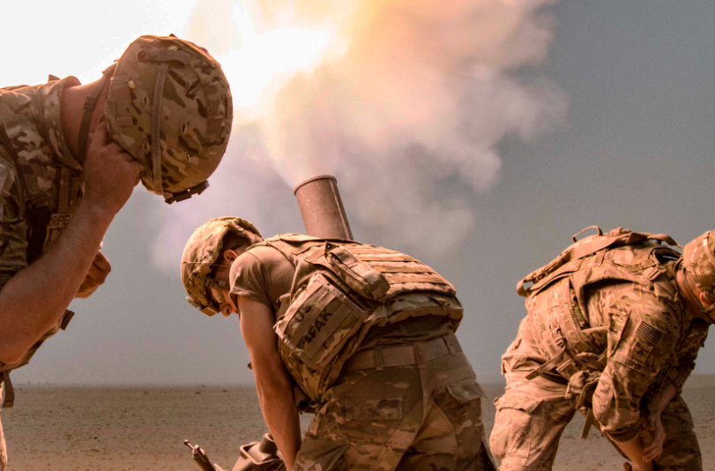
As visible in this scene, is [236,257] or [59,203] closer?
[59,203]

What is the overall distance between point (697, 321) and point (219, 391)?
3882 cm

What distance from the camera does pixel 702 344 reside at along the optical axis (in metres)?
4.72

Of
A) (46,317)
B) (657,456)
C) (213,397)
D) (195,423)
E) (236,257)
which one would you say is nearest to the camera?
(46,317)

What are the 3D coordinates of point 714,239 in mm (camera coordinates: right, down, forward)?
(1931, 24, 4398)

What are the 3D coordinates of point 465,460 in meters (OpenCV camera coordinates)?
(0.36, 0.76, 2.66)

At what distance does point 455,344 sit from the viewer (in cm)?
282

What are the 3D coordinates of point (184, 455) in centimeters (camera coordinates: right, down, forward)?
(-253, 322, 1125)

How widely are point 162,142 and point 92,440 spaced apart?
12.4m

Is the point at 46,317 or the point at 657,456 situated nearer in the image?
the point at 46,317

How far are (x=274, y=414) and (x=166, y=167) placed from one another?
1.17 m

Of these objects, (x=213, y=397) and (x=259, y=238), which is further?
(x=213, y=397)

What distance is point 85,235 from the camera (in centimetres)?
180

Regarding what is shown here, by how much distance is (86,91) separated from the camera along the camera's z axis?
2052mm

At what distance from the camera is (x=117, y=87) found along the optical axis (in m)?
1.96

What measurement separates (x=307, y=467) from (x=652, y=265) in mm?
2755

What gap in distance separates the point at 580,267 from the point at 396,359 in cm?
247

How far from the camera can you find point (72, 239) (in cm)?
179

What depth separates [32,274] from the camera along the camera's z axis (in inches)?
67.0

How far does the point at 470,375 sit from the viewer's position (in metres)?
2.75

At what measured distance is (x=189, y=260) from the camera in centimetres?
321

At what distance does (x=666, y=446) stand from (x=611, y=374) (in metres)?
0.70

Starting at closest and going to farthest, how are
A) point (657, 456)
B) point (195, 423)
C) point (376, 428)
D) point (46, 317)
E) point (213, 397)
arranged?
point (46, 317)
point (376, 428)
point (657, 456)
point (195, 423)
point (213, 397)
